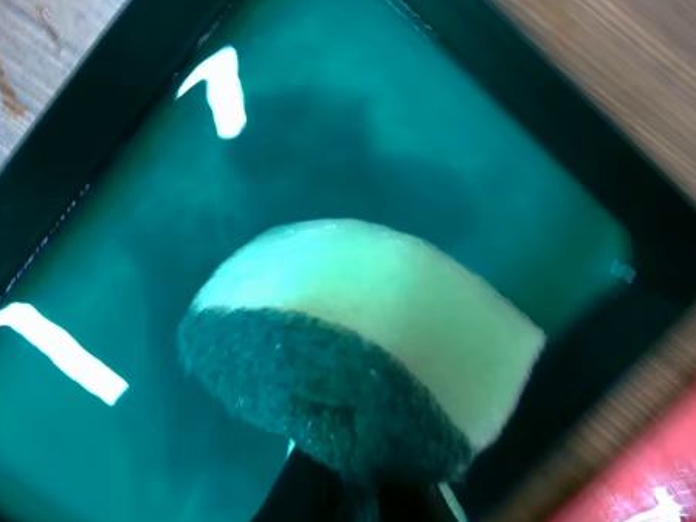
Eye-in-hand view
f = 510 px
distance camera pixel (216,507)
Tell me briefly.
The camera is 20.7 cm from pixel (216,507).
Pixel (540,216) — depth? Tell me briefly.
About 18.6 cm from the camera.
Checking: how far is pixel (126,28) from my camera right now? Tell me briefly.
It's roughly 14.7 cm from the lens.
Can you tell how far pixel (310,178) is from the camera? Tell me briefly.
I'd say 18.6 cm.
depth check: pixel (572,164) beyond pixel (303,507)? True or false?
true
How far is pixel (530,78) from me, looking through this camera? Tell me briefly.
Its depth is about 15.7 cm.
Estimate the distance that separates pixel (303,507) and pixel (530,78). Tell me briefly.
Best guess: 14.4 cm.
